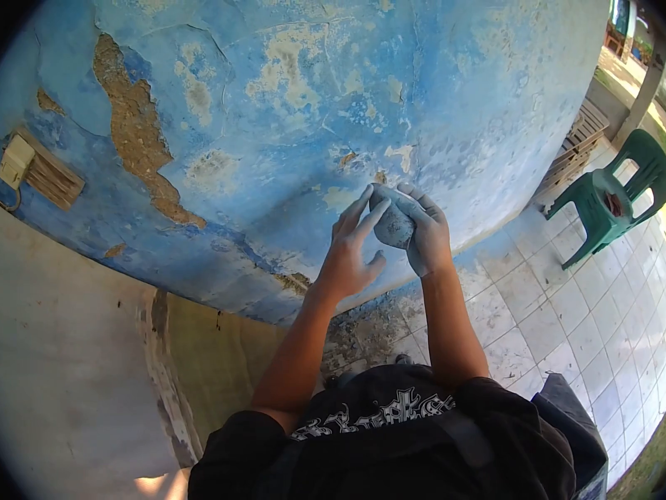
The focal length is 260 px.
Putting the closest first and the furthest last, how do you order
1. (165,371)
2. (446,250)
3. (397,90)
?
1. (446,250)
2. (397,90)
3. (165,371)

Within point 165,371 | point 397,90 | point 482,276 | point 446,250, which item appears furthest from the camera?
point 482,276

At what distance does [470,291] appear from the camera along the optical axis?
135.6cm

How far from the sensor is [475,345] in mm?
357

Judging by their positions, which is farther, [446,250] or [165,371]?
[165,371]

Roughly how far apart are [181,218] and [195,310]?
396mm

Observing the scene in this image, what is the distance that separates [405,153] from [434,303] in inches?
13.99

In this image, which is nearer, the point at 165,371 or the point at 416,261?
the point at 416,261

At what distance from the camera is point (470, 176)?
74.8 centimetres

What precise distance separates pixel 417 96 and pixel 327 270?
37.0cm

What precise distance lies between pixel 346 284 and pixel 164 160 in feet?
1.164

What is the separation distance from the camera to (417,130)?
49.3 centimetres

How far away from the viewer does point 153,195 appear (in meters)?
0.368

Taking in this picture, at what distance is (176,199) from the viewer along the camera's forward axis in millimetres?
402

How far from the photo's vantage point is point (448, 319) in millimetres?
361

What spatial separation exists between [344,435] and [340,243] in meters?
0.267

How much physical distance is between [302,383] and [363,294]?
101.1cm

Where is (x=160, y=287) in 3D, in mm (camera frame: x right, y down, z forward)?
(-468, 97, 572)

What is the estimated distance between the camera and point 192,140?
1.075ft

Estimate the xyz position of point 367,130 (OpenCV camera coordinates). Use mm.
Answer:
(64, -232, 455)

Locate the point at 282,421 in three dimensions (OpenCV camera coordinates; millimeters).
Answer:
(-73, 238, 295)

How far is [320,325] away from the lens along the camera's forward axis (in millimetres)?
381
